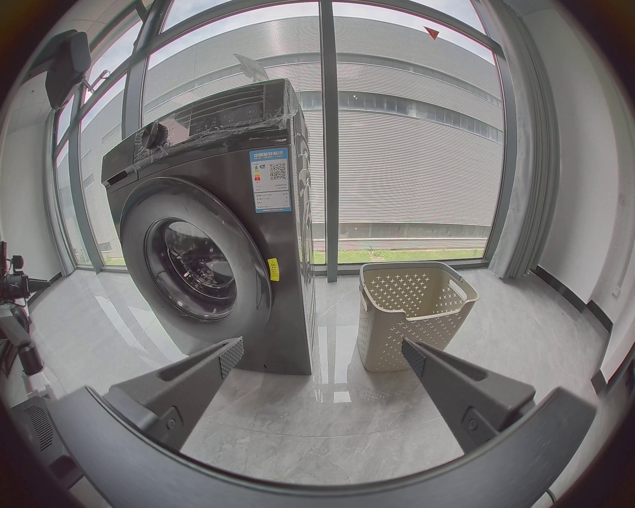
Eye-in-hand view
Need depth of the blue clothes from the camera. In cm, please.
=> not in frame
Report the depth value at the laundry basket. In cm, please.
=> 70.9
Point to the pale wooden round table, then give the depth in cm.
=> not in this picture
